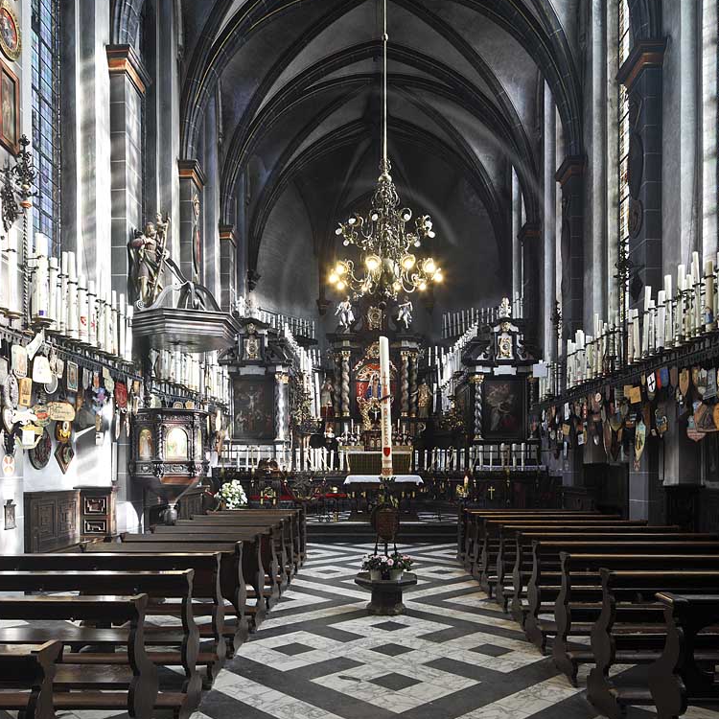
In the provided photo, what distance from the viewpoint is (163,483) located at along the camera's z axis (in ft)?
50.5

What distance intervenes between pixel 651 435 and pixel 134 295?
30.1 ft

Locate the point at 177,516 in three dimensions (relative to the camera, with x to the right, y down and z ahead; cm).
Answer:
(-372, 319, 1807)

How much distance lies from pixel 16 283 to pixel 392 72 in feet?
75.5

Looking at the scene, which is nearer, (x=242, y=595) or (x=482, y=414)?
(x=242, y=595)

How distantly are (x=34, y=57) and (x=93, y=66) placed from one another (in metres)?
1.63

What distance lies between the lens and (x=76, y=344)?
1203 centimetres

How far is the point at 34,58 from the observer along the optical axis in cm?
1321

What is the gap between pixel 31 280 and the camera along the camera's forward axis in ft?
34.1

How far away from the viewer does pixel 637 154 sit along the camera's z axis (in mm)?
15359

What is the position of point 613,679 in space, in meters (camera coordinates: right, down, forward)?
(1.98, 2.49, 7.00)

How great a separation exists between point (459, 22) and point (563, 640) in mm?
22228

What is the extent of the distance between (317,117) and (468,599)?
2517cm

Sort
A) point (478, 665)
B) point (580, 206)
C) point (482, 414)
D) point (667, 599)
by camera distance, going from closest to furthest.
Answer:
1. point (667, 599)
2. point (478, 665)
3. point (580, 206)
4. point (482, 414)

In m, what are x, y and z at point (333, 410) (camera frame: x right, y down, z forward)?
(-0.99, 1.90, 32.92)

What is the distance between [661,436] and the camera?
1297 centimetres

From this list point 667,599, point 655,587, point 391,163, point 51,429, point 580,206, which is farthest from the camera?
point 391,163

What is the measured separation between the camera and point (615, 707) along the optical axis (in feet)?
18.9

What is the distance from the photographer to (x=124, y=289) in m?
15.7

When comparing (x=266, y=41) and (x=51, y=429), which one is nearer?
(x=51, y=429)

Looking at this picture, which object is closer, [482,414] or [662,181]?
[662,181]

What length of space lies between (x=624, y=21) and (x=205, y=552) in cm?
1529

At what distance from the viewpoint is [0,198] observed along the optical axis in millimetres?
9833
